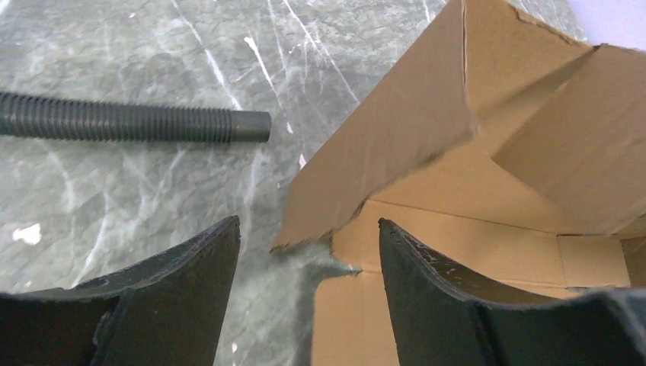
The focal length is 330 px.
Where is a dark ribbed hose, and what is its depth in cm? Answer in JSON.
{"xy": [43, 117], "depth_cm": 18.6}
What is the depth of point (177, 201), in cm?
22.1
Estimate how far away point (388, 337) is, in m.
0.26
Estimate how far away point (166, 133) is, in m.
0.22
